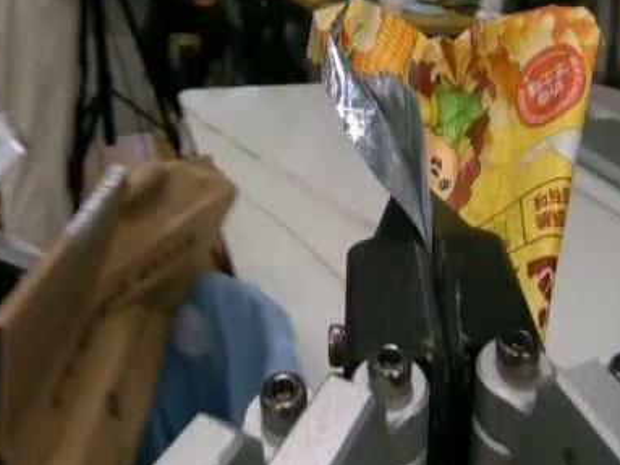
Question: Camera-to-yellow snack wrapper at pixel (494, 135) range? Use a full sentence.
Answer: From the viewpoint of this photo, the yellow snack wrapper at pixel (494, 135) is 12.5 cm away.

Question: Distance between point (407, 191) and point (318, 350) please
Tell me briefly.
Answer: Straight-line distance, point (407, 191) to point (318, 350): 30.7 cm.

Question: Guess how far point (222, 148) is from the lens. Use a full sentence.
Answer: The depth at point (222, 148) is 73.7 cm.

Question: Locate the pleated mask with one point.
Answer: This photo doesn't show any pleated mask.

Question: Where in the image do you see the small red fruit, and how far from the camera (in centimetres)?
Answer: I'd need a view that shows the small red fruit, and this one doesn't.

